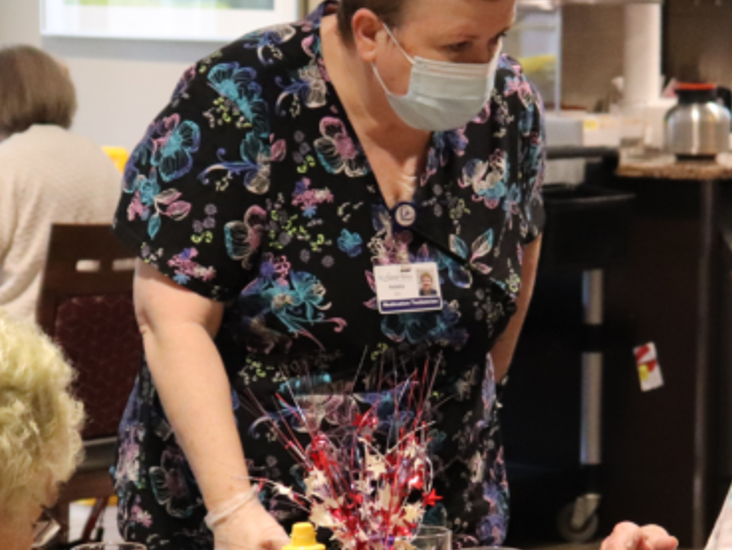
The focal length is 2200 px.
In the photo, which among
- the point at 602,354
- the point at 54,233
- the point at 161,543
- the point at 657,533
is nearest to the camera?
the point at 657,533

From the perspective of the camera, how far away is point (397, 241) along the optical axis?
2.84m

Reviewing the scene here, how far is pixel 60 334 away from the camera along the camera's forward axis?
4.72 metres

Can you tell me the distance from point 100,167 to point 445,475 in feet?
8.47

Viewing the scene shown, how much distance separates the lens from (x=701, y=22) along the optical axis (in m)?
7.74

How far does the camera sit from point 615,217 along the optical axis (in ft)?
20.6

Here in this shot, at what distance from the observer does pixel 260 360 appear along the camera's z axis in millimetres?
2857

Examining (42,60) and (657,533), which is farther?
(42,60)

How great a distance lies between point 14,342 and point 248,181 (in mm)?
1098

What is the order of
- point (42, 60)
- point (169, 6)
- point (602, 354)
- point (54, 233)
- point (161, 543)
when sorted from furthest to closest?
point (169, 6), point (602, 354), point (42, 60), point (54, 233), point (161, 543)

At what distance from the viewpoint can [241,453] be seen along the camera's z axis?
2.75m

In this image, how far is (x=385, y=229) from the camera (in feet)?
9.32

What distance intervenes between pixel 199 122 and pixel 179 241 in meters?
0.16

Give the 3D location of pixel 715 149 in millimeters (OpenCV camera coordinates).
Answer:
(1043, -373, 6596)

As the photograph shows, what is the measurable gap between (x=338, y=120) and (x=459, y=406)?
41cm

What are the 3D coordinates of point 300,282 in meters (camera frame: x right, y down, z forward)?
(-0.08, 0.01, 2.81)

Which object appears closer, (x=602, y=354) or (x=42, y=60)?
(x=42, y=60)

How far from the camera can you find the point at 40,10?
8.35 metres

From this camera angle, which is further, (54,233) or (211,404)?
(54,233)

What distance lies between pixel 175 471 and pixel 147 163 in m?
0.41

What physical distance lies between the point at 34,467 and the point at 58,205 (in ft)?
11.6

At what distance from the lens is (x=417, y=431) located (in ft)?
8.38

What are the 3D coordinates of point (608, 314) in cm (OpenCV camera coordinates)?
(72, 12, 652)
